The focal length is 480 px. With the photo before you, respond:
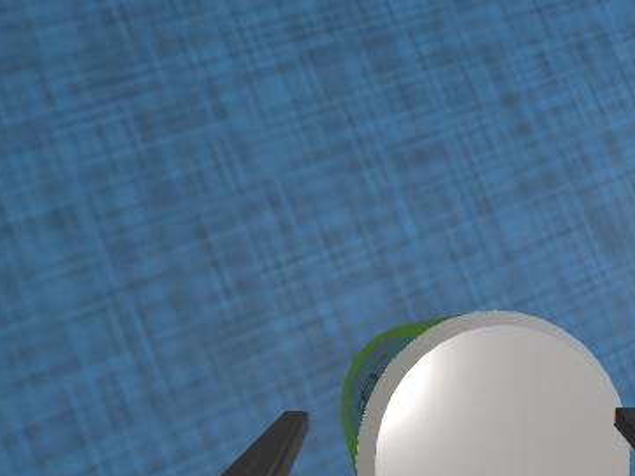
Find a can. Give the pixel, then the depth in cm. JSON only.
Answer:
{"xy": [486, 454], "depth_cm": 10.9}

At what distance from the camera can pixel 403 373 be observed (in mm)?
114

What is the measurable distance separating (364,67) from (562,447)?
0.20 metres

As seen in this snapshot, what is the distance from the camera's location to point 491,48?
0.831ft

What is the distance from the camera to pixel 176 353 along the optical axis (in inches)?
8.79

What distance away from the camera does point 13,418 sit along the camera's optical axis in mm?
219

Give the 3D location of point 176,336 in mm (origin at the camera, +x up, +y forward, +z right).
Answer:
(-44, 225, -59)

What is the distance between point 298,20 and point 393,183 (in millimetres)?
94

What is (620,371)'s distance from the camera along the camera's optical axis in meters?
0.22

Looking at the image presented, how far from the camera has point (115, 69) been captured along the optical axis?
250mm

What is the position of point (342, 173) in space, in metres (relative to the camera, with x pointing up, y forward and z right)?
(0.031, 0.240, 0.014)

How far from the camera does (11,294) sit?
23.0cm

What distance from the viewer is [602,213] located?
23.4 centimetres
